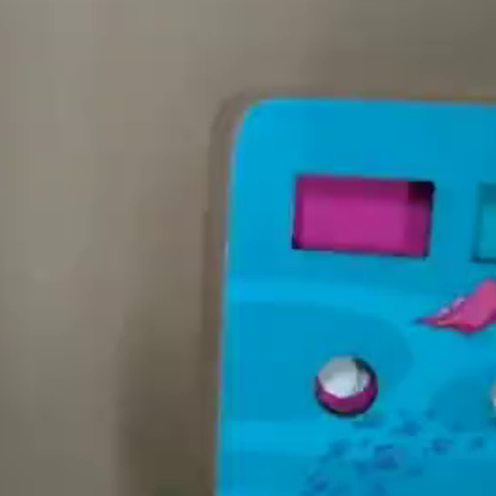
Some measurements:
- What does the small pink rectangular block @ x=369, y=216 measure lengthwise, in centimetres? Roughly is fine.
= 2
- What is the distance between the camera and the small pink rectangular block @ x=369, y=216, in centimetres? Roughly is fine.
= 13
